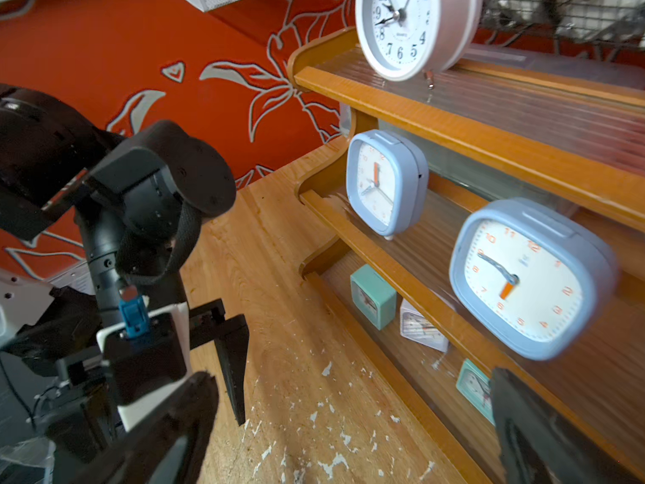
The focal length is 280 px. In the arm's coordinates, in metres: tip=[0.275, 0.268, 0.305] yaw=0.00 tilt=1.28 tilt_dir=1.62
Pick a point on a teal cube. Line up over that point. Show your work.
Teal cube: at (373, 301)
Going straight down, the gripper lands: below the image
Offset right in the image ≈ -0.007 m
Offset up in the image ≈ 0.165 m
Image right, in the arm's axes = (cos(yaw), sin(yaw)) = (cos(0.00), sin(0.00)) = (1.000, 0.000)
Image up, in the arm's axes = (-sin(yaw), cos(yaw)) = (0.000, 1.000)
Move = offset right · image right + offset up · image up = -0.007 · (1.000, 0.000) + 0.165 · (0.000, 1.000) = (-0.007, 0.165) m
Goal = tip + move = (0.275, 0.268) + (-0.007, 0.165) = (0.268, 0.433) m
Length of the move = √((-0.007)² + 0.165²) = 0.165 m
Already lined up (within 0.02 m)? 0.165 ≥ 0.02, so no
